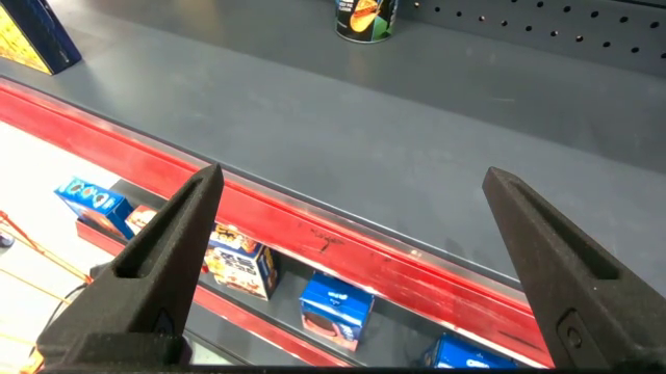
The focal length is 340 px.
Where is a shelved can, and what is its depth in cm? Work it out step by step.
Pixel: (366, 16)
Opposite edges: (336, 21), (393, 21)
Span in pixels = 393 - 336 = 57 px
Real span ~ 6.6 cm
Depth = focal length * real span / span in pixels = 340 * 6.6 / 57 = 39.4 cm
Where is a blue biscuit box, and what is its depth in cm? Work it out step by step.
Pixel: (336, 304)
Opposite edges: (302, 294), (365, 324)
Span in pixels = sqrt((365 - 302)**2 + (324 - 294)**2) = 70 px
Real span ~ 9.1 cm
Depth = focal length * real span / span in pixels = 340 * 9.1 / 70 = 44.2 cm
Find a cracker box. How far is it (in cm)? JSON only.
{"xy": [452, 352], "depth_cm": 40.2}
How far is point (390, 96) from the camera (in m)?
0.339
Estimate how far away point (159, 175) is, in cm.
29.6
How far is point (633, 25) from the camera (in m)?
0.344
